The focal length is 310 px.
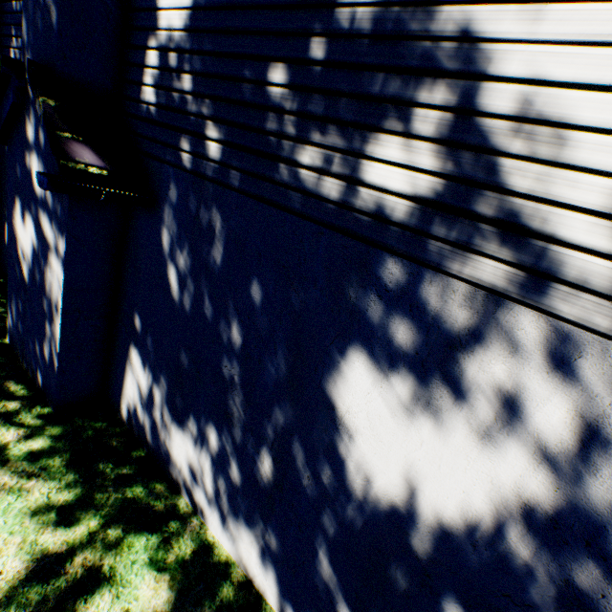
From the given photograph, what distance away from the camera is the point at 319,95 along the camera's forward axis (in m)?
2.15

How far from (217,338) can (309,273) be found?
1.26 m

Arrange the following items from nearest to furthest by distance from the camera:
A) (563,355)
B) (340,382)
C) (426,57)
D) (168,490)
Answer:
(563,355), (426,57), (340,382), (168,490)

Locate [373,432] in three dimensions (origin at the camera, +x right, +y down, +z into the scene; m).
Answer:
(0.48, 0.90, 2.18)

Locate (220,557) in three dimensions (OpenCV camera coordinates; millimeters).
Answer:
(-897, 2641, 3207)

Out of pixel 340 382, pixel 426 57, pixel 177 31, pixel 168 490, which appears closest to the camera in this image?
pixel 426 57

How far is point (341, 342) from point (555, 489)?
1417 millimetres

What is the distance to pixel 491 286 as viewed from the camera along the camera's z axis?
1694mm

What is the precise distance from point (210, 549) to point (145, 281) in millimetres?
3037

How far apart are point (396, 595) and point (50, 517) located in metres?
3.32

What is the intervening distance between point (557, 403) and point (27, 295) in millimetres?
5863

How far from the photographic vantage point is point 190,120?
292cm

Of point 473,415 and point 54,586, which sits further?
point 54,586

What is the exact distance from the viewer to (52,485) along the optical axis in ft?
10.9

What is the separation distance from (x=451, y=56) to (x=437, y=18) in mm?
241

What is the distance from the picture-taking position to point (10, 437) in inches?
143

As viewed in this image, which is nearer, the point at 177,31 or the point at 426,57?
the point at 426,57

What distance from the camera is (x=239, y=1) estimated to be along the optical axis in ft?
8.06

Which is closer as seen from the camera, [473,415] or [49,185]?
[473,415]

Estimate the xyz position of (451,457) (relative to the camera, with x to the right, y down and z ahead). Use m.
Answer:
(0.91, 0.94, 1.90)

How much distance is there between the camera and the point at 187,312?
3.25m

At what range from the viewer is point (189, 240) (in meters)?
3.11

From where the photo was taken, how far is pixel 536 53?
149 cm
